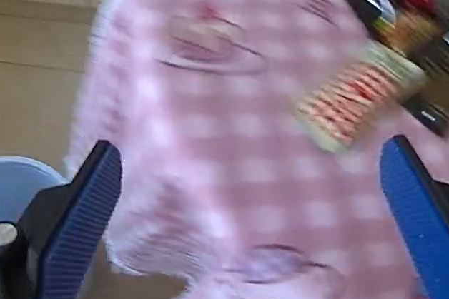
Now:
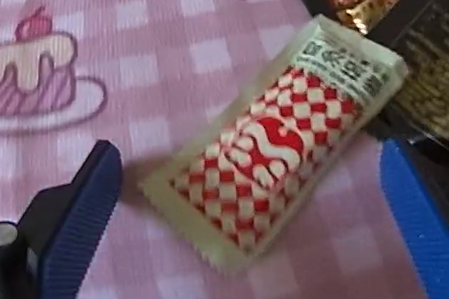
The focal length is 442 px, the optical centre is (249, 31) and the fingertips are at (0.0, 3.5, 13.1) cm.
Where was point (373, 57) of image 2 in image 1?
[408, 67]
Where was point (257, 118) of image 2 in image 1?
[348, 83]
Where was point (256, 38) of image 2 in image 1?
[344, 46]
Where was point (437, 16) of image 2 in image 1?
[442, 53]
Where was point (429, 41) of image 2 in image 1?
[436, 65]
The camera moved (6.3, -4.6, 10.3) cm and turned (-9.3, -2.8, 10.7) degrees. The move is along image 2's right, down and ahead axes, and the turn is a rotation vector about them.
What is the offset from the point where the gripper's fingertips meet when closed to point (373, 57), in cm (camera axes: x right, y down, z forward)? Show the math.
Match in image 1: (408, 67)
Lens distortion: small
Without the rotation = (408, 67) rotated by (9.3, 2.8, -10.7) degrees = (431, -38)
Shift in y = -38 - 57 = -95 px
Pixels from centre = -38 - 31 = -69 px
Depth = (focal length * move down - pixels from centre * move ahead) / shift = (442 * (-4.6) - (-69) * 10.3) / (-95) = (-2033.2 - (-710.7)) / (-95) = -1322.5 / (-95) = 13.9 cm
Right of the camera = (x - centre x) * depth / focal length = (373 - 249) * 13.9 / 442 = 3.9 cm
Down from the camera = (y - centre y) * depth / focal length = (57 - 31) * 13.9 / 442 = 0.8 cm
Offset = (right, down, depth) - fingertips = (3.9, 0.8, 13.9) - (0.0, 3.5, 13.1) = (3.9, -2.7, 0.8) cm
Between the fingers? no
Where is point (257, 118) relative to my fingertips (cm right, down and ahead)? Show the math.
Match in image 1: (348, 83)
Lens distortion: small
Without the rotation = (348, 83) rotated by (9.3, 2.8, -10.7) degrees = (372, -10)
Shift in y = -10 - 118 = -128 px
Pixels from centre = -10 - 31 = -41 px
Depth = (focal length * move down - pixels from centre * move ahead) / shift = (442 * (-4.6) - (-41) * 10.3) / (-128) = (-2033.2 - (-422.3)) / (-128) = -1610.9 / (-128) = 12.6 cm
Right of the camera = (x - centre x) * depth / focal length = (257 - 249) * 12.6 / 442 = 0.2 cm
Down from the camera = (y - centre y) * depth / focal length = (118 - 31) * 12.6 / 442 = 2.5 cm
Offset = (right, down, depth) - fingertips = (0.2, 2.5, 12.6) - (0.0, 3.5, 13.1) = (0.2, -1.0, -0.5) cm
Between the fingers? maybe
